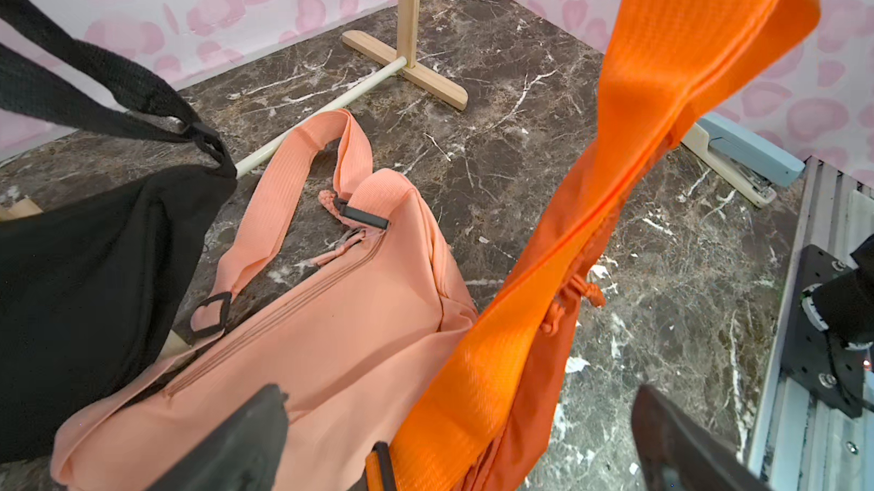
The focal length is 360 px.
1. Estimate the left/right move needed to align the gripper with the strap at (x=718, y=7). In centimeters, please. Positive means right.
7.0
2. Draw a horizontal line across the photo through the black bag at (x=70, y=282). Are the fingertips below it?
yes
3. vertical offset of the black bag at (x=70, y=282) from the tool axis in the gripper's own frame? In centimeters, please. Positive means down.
5.9
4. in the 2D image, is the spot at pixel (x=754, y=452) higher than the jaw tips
no
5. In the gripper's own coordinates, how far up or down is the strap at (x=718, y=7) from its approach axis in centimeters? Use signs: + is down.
-8.7
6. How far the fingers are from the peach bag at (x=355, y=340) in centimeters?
23.5
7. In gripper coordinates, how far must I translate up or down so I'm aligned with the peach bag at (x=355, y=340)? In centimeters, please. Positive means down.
15.1
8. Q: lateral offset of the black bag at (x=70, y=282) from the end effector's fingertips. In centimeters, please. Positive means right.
-24.1
